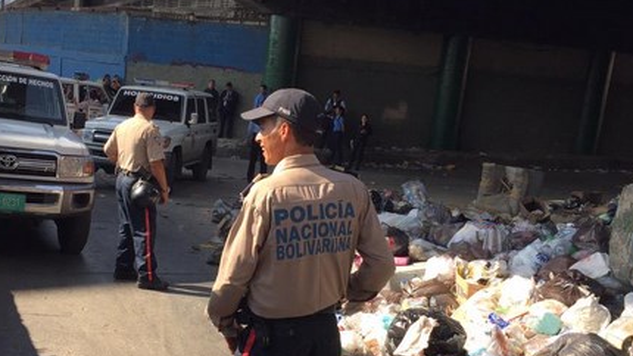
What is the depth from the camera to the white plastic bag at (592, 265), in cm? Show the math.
Opposite edges: (570, 269), (605, 253)
True span parallel to the image plane ~ 36.6 cm
Span in pixels = sqrt((605 - 570)**2 + (269 - 253)**2) = 38 px
Focal length ~ 800 px
Depth = focal length * true span / span in pixels = 800 * 36.6 / 38 = 770.5 cm
